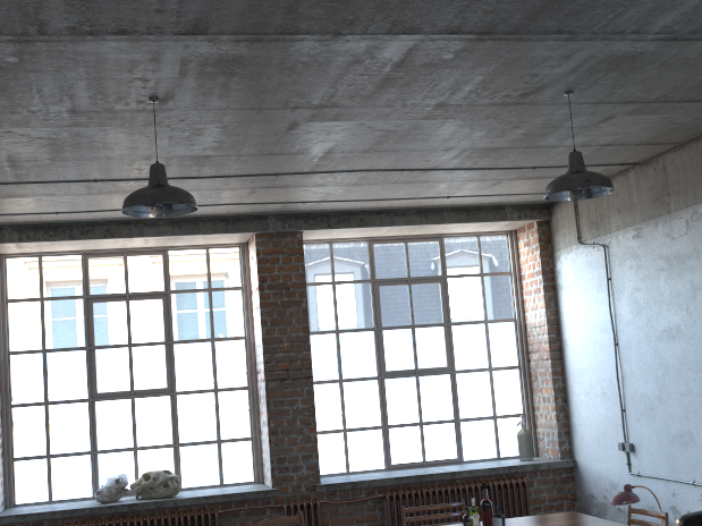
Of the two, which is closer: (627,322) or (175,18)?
(175,18)

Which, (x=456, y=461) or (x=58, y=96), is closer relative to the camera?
(x=58, y=96)

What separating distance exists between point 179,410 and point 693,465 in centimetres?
574

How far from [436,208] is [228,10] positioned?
319 inches

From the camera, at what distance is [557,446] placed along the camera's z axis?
11997 millimetres

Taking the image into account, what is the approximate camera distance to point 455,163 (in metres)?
9.46

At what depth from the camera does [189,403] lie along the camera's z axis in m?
11.8

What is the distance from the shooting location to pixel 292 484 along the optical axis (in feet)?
36.8

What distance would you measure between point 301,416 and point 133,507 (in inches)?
81.2

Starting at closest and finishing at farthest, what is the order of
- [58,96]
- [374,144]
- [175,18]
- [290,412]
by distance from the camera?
1. [175,18]
2. [58,96]
3. [374,144]
4. [290,412]

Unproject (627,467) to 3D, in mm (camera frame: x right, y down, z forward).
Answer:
(2918, 2159, 10640)

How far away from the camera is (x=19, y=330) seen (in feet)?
37.9

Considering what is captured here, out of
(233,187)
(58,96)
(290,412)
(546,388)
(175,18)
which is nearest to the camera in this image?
(175,18)

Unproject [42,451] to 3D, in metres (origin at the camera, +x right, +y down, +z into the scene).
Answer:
(-3.51, 2.15, 11.42)

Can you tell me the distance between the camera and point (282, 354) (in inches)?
448

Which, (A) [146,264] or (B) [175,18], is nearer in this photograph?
(B) [175,18]

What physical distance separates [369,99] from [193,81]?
1.33m

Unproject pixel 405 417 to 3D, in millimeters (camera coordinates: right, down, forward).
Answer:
(669, 1905, 12384)

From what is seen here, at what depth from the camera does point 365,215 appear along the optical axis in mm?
11697

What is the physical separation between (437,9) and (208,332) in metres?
8.37

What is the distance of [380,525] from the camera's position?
37.3 feet

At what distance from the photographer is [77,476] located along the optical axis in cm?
1147

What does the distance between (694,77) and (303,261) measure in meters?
5.48
